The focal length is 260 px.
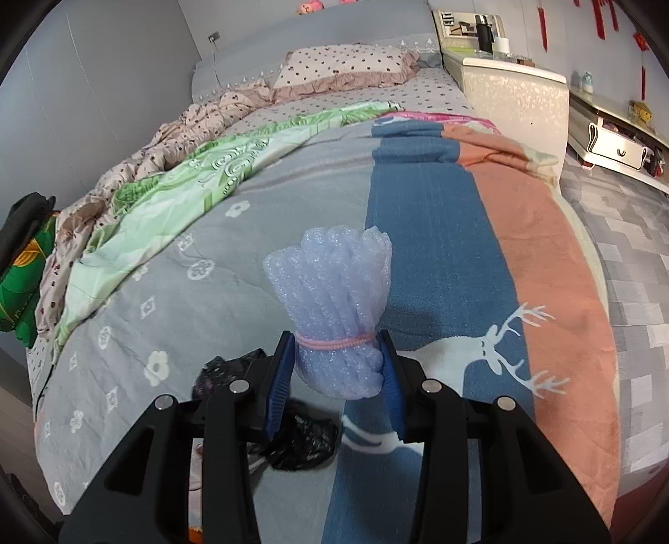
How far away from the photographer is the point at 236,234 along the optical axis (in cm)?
34.8

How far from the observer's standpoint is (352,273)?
104 millimetres

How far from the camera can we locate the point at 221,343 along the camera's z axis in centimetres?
23.1

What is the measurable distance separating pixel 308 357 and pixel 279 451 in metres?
0.085

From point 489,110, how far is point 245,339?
39.67 inches

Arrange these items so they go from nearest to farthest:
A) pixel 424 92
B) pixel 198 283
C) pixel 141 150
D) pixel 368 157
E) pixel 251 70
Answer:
pixel 198 283, pixel 368 157, pixel 424 92, pixel 141 150, pixel 251 70

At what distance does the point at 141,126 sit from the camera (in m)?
1.292

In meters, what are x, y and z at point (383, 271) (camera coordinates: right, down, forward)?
(0.020, 0.000, 0.107)

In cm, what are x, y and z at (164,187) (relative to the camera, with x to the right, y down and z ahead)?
(-45.7, -22.6, 55.7)

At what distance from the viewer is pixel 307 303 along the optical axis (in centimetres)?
11.2

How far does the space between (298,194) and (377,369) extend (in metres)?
0.306

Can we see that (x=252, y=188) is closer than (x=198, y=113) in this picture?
Yes

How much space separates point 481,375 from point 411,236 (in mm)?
144

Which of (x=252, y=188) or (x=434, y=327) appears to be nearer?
(x=434, y=327)

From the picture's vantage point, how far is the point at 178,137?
1128mm

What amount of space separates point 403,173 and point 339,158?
0.432 feet

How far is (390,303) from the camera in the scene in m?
0.202

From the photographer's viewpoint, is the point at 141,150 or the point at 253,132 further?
the point at 141,150

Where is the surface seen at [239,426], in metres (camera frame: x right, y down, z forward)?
(-0.027, 0.045, 0.061)

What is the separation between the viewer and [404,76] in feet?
3.016

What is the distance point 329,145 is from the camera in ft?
1.477

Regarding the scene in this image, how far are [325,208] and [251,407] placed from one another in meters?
0.277

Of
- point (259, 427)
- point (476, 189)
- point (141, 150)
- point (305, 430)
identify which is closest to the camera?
point (259, 427)
